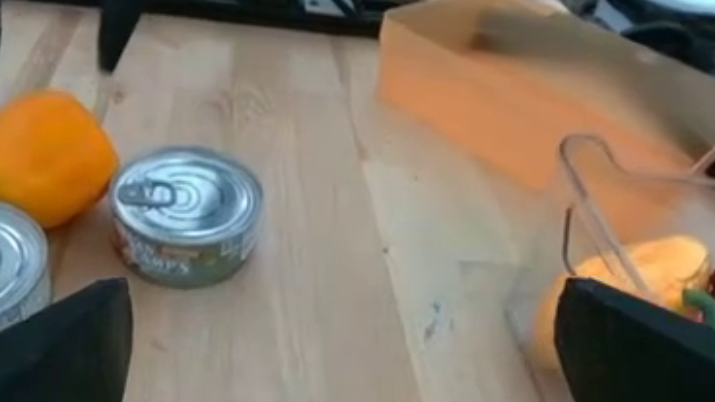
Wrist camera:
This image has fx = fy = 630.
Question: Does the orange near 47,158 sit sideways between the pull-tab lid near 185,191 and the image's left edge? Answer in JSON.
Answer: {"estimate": "yes"}

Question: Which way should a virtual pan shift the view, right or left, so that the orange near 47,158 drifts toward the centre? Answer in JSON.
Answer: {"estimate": "left"}

